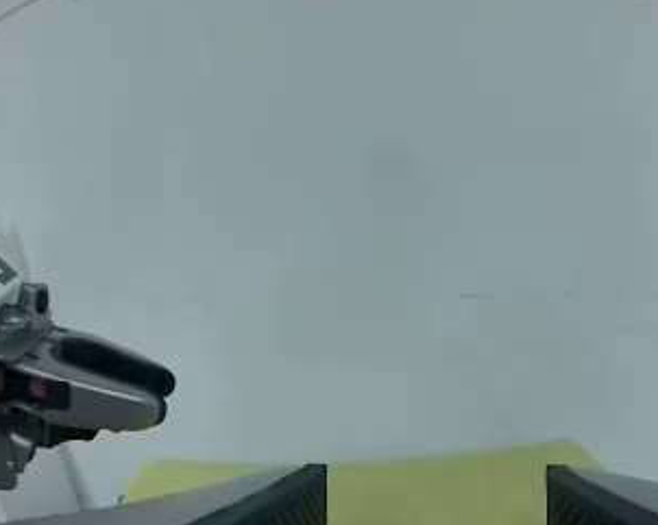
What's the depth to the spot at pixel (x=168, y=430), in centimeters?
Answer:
81.7
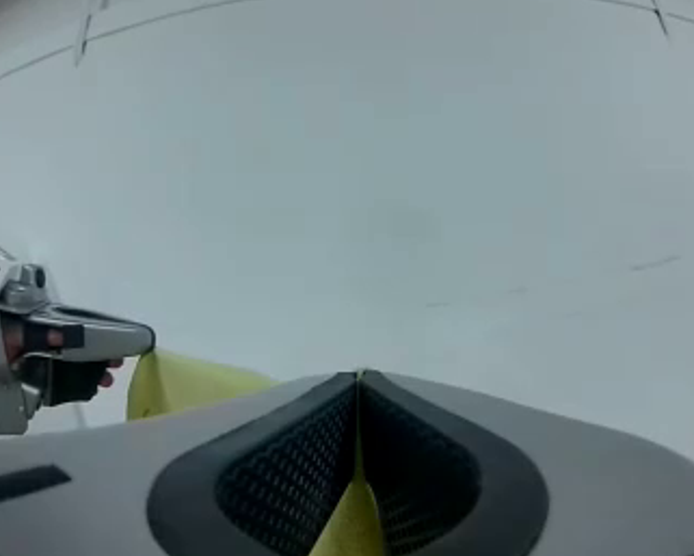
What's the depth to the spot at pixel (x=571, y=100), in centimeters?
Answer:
82.1
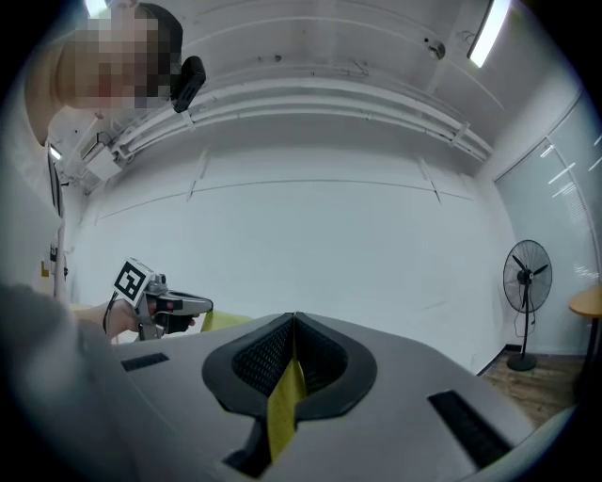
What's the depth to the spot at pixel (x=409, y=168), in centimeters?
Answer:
121.7
